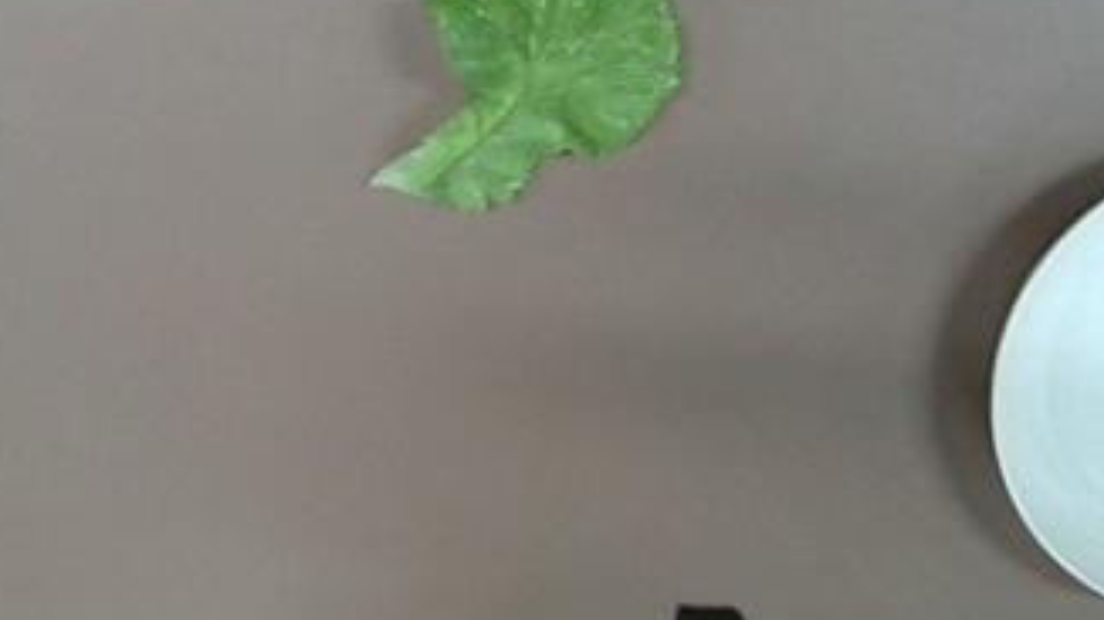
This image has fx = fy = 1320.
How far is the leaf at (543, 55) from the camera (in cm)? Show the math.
True span ~ 11.2 cm
Endpoints: (438, 31), (676, 85)
Apparent span = sqrt((676 - 438)**2 + (85 - 31)**2) = 244 px
Distance = focal length * true span / apparent span = 1320 * 11.2 / 244 = 60.6 cm
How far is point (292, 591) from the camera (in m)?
0.653
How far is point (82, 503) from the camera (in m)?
0.652
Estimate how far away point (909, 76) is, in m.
0.601
